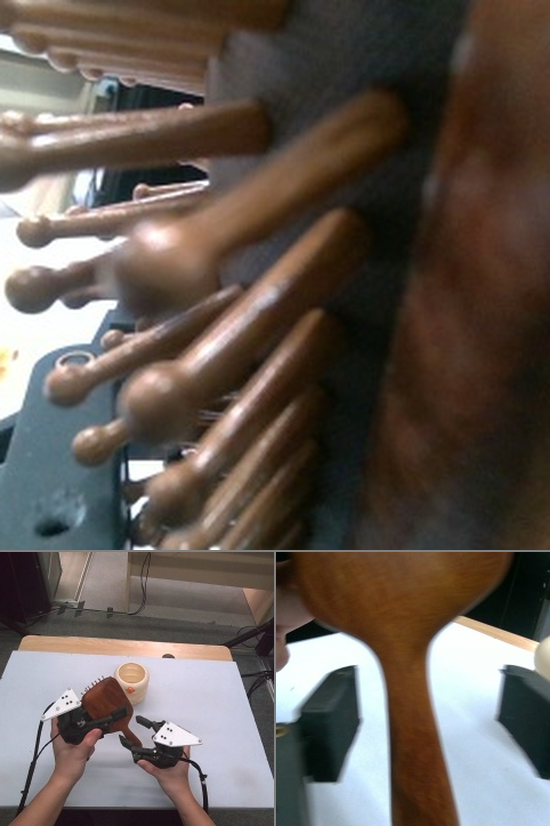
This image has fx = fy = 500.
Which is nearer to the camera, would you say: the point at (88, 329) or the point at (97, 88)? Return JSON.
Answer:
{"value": "point at (88, 329)"}
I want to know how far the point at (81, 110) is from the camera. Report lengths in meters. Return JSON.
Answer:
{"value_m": 1.71}
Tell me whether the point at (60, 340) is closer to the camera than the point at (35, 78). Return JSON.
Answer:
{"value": true}
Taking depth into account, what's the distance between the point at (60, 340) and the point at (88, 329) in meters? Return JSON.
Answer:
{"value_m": 0.03}
